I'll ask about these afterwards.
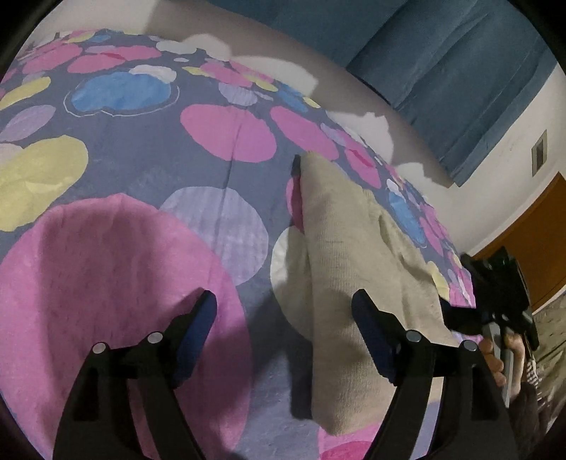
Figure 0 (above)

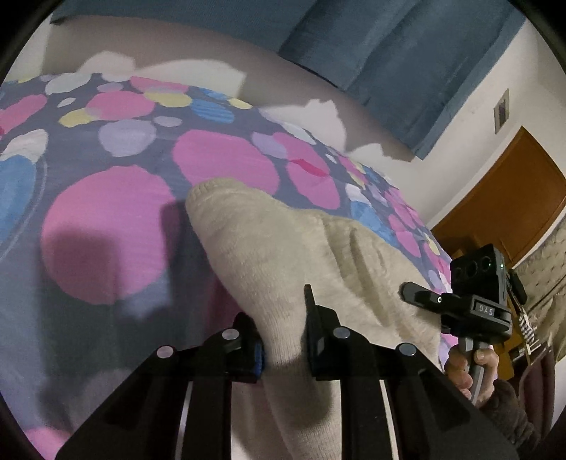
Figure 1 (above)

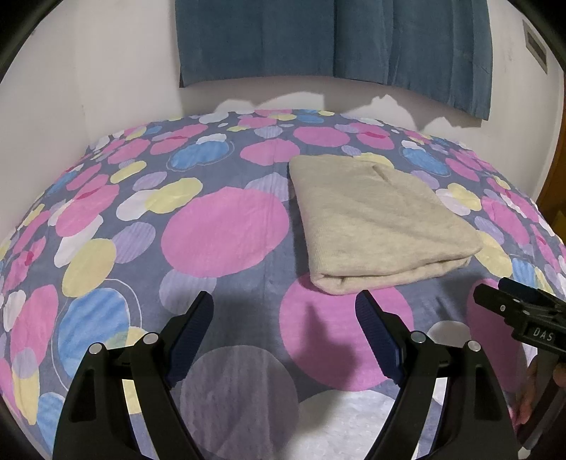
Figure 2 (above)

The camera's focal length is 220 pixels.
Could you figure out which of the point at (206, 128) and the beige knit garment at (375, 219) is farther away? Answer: the point at (206, 128)
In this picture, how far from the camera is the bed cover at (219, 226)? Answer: 10.5 in
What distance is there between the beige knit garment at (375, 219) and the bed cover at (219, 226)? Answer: 7.4 in
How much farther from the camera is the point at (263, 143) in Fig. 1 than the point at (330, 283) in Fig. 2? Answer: 6.6 in
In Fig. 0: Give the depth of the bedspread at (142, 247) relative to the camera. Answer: 4.4 in
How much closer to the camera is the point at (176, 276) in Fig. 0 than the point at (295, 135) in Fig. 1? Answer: 14.7 in
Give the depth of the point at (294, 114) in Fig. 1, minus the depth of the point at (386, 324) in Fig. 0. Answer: 19.3 in
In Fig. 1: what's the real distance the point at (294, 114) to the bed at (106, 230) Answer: 23.4 in
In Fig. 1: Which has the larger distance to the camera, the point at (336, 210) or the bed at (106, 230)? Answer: the point at (336, 210)
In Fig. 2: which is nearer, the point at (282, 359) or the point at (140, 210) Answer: the point at (282, 359)
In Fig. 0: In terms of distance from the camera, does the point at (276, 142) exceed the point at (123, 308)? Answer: yes
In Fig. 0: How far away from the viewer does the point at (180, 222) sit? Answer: 5.4 in
